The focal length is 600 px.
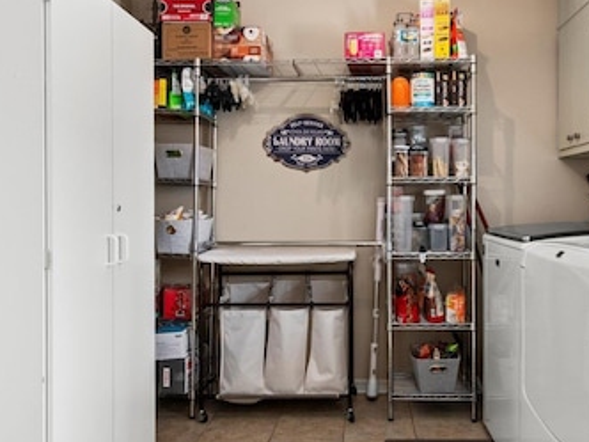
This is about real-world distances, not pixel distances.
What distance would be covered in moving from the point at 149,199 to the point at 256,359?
1128 millimetres

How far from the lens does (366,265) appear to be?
368cm

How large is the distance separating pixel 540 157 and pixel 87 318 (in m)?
2.74

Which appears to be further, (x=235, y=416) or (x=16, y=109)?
(x=235, y=416)

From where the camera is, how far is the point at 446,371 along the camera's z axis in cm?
324

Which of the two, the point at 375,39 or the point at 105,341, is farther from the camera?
the point at 375,39

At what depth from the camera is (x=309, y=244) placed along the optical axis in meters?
3.73

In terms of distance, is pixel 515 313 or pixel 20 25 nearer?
pixel 20 25

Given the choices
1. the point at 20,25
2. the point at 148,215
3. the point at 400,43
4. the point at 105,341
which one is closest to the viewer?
the point at 20,25

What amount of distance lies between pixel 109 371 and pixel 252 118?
1.89 m

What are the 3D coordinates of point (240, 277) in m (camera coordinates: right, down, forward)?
(-0.32, 0.34, 3.70)

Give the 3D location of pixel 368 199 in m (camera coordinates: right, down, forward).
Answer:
(0.46, -0.13, 3.67)

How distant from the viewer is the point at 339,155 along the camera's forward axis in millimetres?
3670

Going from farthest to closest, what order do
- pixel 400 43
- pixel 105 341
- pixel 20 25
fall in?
1. pixel 400 43
2. pixel 105 341
3. pixel 20 25

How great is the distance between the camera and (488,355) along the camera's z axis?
2924 millimetres

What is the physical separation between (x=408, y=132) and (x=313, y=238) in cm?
89

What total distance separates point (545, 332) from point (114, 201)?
1.64m

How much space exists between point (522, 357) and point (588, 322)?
714mm

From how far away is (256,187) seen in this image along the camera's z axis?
3.75 meters

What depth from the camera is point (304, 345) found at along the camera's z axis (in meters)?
3.32

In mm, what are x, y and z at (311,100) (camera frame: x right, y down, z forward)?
(111, -745, 3689)

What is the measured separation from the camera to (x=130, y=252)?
2.51 metres

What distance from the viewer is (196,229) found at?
338cm
